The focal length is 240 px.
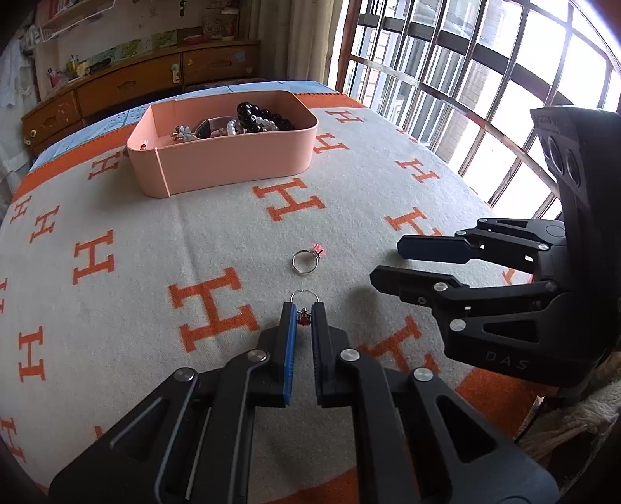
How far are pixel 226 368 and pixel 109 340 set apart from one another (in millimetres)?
108

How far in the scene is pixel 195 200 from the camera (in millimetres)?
184

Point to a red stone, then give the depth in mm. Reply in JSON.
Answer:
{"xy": [304, 316], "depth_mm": 132}

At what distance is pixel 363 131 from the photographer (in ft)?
1.012

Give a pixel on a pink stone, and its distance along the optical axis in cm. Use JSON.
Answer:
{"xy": [306, 263], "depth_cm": 16.0}

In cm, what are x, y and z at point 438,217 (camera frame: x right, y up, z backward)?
(13.4, 2.6, -21.3)

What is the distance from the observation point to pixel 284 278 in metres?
0.151

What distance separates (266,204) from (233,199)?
0.094 feet

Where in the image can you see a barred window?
(466, 58)

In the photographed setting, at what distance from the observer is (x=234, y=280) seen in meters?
0.145

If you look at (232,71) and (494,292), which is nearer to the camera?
(494,292)

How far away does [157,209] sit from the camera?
0.569ft

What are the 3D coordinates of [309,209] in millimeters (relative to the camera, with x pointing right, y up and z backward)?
(4, 28, -193)

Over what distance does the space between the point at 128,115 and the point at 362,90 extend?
77.5 cm

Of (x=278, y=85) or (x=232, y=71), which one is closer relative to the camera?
(x=278, y=85)

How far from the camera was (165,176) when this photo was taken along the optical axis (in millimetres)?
168

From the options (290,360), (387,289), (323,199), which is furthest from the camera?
(323,199)

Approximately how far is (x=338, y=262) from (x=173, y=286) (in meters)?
0.112

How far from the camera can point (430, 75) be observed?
488 millimetres

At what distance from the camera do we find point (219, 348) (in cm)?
11.8

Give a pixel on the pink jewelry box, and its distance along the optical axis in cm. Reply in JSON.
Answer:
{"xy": [233, 167], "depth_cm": 18.8}
